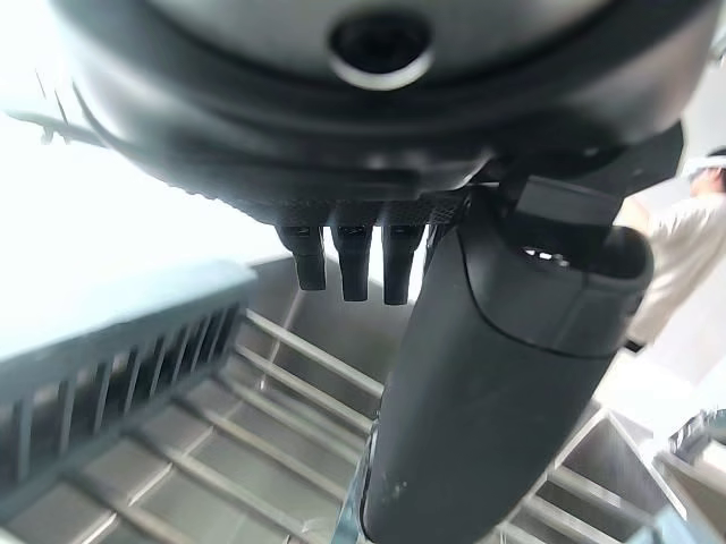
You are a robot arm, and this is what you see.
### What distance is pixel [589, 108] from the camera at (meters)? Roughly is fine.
0.04 meters.

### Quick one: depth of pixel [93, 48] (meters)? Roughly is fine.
0.04 meters.

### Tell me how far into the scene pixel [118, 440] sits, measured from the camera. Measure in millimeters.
170 millimeters.

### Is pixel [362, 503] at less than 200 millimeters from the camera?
Yes.

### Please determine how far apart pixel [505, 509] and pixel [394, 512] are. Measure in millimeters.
27 millimeters.

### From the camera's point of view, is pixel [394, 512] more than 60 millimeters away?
Yes.

